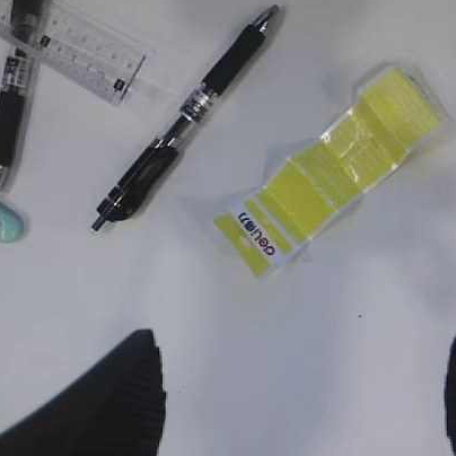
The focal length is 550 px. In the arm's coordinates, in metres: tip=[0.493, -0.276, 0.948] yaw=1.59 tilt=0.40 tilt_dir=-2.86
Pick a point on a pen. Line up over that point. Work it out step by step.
Pen: pixel (131, 191)
Spot straight below the gripper: (329, 263)
Gap right in the picture ≈ -0.100 m
Gap up in the picture ≈ 0.037 m
Picture right, in the arm's axes = (cos(yaw), sin(yaw)) = (cos(1.59), sin(1.59)) = (-0.019, 1.000)
Picture up, in the arm's axes = (-sin(yaw), cos(yaw)) = (-1.000, -0.019)
Move = gap right × picture right + gap up × picture up = -0.100 × (-0.019, 1.000) + 0.037 × (-1.000, -0.019) = (-0.035, -0.101) m
New position = tip + move = (0.493, -0.276) + (-0.035, -0.101) = (0.458, -0.377) m
Length of the move = √((-0.035)² + (-0.101)²) = 0.107 m
Lined up already (within 0.02 m)? 0.107 ≥ 0.02, so no
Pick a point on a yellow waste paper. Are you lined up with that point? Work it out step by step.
Yellow waste paper: pixel (395, 115)
Spot straight below the gripper: (329, 263)
Gap right in the picture ≈ 0.031 m
Gap up in the picture ≈ 0.071 m
Picture right, in the arm's axes = (cos(yaw), sin(yaw)) = (cos(1.59), sin(1.59)) = (-0.019, 1.000)
Picture up, in the arm's axes = (-sin(yaw), cos(yaw)) = (-1.000, -0.019)
Move = gap right × picture right + gap up × picture up = 0.031 × (-0.019, 1.000) + 0.071 × (-1.000, -0.019) = (-0.072, 0.030) m
New position = tip + move = (0.493, -0.276) + (-0.072, 0.030) = (0.421, -0.246) m
Length of the move = √((-0.072)² + 0.030²) = 0.078 m
Lined up (within 0.02 m)? 0.078 ≥ 0.02, so no
